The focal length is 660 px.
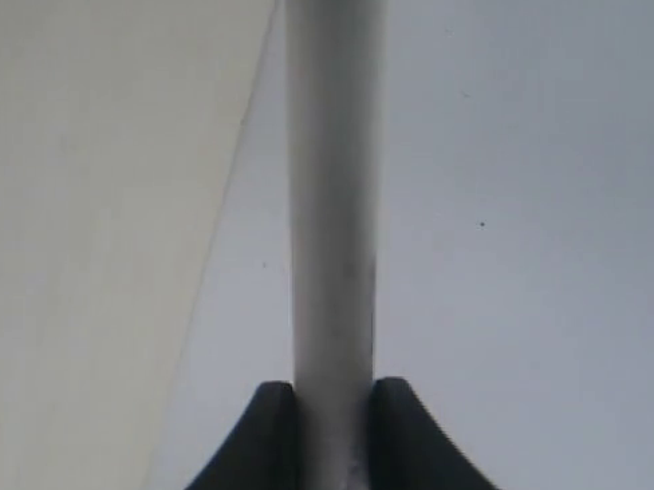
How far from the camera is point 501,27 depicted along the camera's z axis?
338 mm

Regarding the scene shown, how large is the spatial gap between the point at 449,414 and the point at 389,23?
24.2cm

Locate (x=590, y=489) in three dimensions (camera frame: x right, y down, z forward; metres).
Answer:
(0.159, 0.148, 0.402)

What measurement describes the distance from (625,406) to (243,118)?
0.284 metres

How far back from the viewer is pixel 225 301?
478 mm

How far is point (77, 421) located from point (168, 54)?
0.784ft

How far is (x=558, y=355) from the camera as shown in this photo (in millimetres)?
382

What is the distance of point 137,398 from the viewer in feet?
1.621

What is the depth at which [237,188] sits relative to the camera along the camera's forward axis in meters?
0.440

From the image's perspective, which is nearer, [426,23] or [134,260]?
[426,23]

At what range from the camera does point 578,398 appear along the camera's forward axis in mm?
385

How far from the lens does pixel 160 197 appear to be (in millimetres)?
389

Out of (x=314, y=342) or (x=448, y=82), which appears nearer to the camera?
(x=314, y=342)

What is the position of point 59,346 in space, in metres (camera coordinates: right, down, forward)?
(-0.146, 0.055, 0.362)

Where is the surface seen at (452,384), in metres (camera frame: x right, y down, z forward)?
(0.079, 0.088, 0.416)

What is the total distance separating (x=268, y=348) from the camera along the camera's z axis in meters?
0.473

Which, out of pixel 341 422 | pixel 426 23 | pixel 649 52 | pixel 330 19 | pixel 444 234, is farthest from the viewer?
pixel 444 234

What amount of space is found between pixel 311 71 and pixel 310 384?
4.7cm

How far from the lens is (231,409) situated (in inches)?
20.12

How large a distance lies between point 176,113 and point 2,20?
0.444 feet

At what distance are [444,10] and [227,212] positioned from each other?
19.4 cm

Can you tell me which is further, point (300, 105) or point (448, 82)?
point (448, 82)

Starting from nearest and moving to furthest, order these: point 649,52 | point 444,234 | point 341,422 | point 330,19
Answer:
point 330,19, point 341,422, point 649,52, point 444,234
